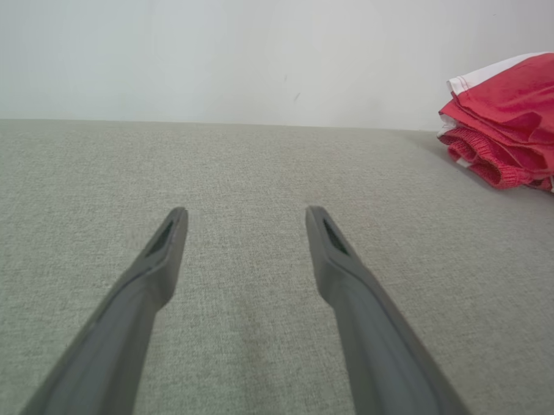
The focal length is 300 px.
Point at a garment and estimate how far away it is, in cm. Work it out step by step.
Position in the image: (536, 122)
Opposite edges: (534, 187), (543, 53)
Span in pixels = sqrt((543 - 534)^2 + (187 - 53)^2) = 134 px
True span ≈ 13.9 cm
Distance = focal length * true span / span in pixels = 300 * 13.9 / 134 = 31.1 cm
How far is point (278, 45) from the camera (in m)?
0.49
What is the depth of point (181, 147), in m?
0.29
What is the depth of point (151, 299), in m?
0.07
